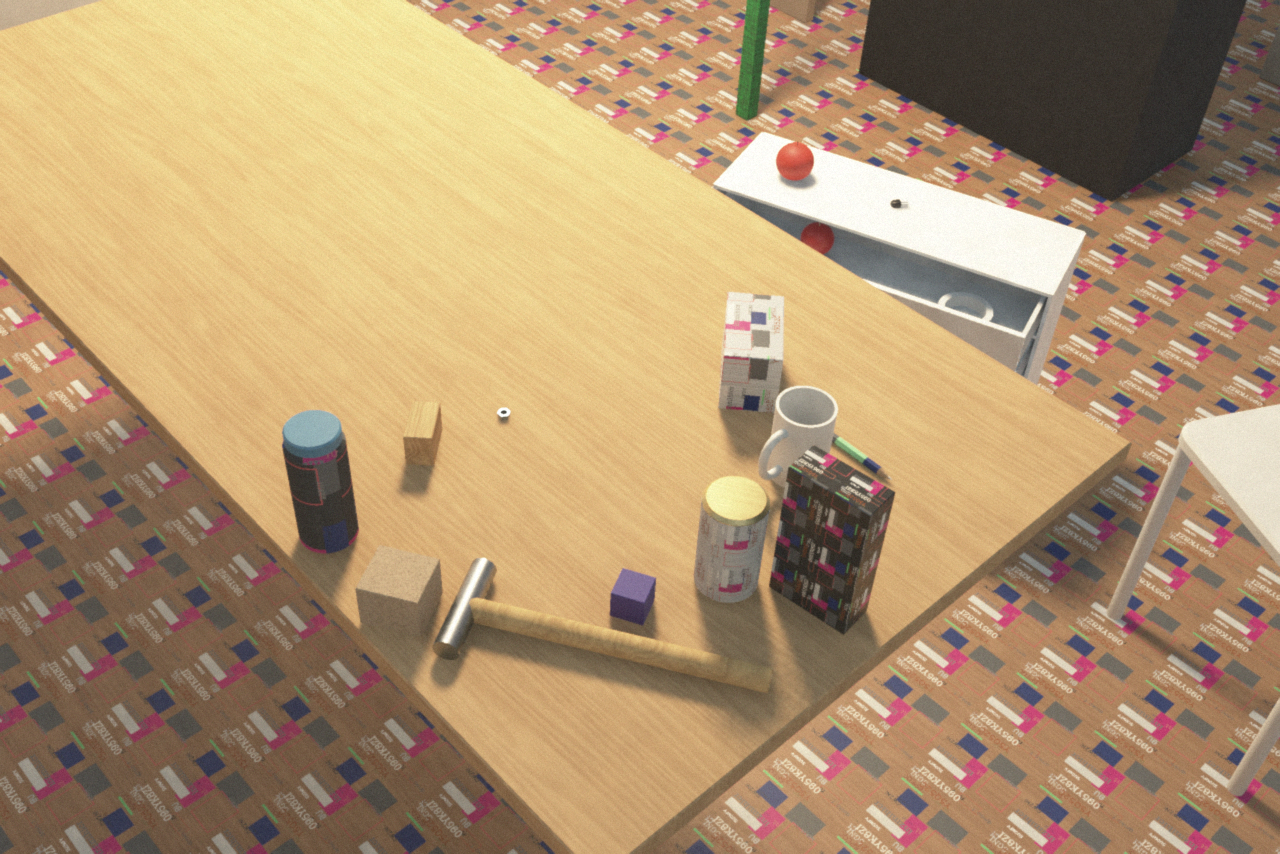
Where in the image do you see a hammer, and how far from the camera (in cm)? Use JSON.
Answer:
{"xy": [582, 636], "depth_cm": 130.7}

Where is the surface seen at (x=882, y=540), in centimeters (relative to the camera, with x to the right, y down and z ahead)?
(23.0, 10.8, 129.8)

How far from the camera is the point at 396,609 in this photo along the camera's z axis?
51.41 inches

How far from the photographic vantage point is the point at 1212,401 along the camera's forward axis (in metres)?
2.968

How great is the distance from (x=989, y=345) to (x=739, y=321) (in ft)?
3.085

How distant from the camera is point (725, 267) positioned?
5.868ft

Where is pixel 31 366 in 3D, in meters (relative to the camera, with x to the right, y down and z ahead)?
(-1.287, -0.128, 2.890)

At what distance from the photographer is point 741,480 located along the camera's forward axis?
1.330 metres

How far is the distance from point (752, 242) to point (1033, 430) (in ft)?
1.534

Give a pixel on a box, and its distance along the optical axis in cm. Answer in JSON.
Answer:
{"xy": [830, 538], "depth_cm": 128.7}

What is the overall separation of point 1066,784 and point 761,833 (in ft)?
1.706

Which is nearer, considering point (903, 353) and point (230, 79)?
point (903, 353)

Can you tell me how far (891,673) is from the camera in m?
2.397

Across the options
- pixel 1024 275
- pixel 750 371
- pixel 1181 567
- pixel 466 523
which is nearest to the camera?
pixel 466 523

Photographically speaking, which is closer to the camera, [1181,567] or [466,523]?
[466,523]

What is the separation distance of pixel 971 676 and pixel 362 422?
1.315m

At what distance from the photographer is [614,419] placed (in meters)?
1.566

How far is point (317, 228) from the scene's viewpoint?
181.4 centimetres

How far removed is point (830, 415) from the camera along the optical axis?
1474mm
